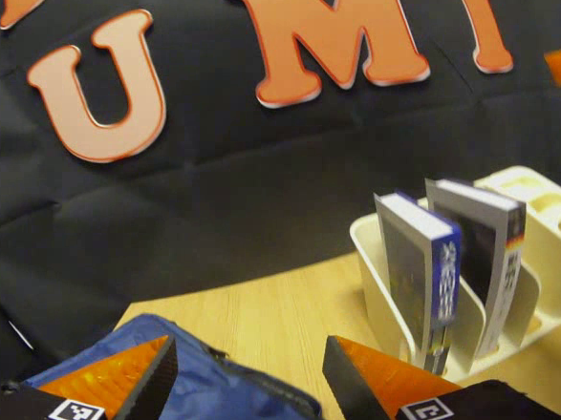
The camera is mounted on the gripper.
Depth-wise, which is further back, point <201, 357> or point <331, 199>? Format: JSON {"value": "point <331, 199>"}
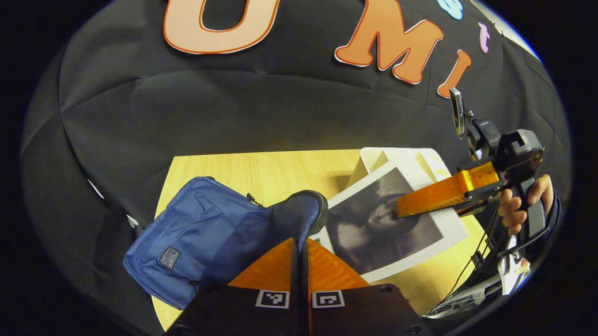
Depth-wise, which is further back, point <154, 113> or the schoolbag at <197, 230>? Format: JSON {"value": "point <154, 113>"}
